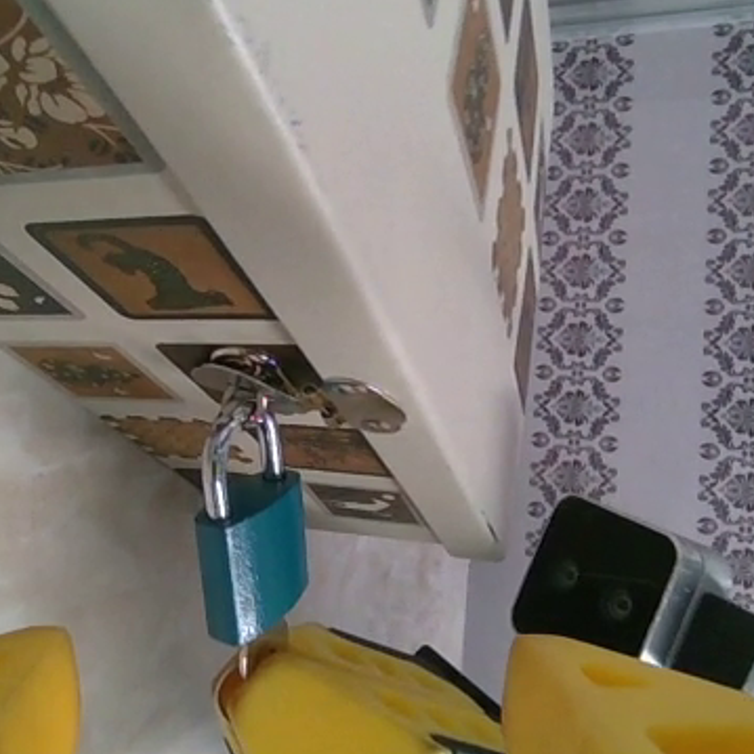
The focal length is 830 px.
1. In the end effector's frame, what displacement reaches the cream box at (322, 114) in inches? Answer in JSON. Use signs: + is right and up and forward.
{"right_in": 0, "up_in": 2, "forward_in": 1}
2. Give me the fingertip distance to the padlock at (250, 559). (in inches) Answer in JSON.
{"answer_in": 2}
3. Fingertips: closer than 1 in to the metal hasp at (299, 395)? Answer in JSON.
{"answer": false}
